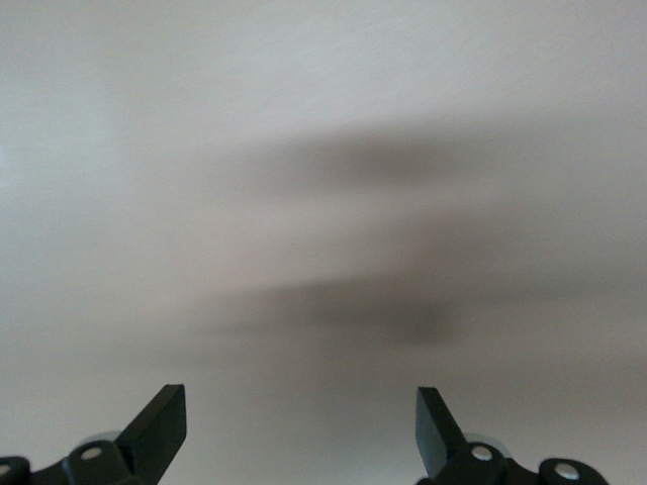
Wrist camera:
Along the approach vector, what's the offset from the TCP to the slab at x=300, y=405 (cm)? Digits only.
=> 10
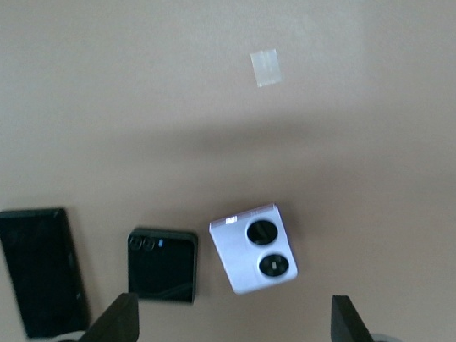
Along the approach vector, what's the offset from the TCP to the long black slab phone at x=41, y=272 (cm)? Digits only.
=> 18
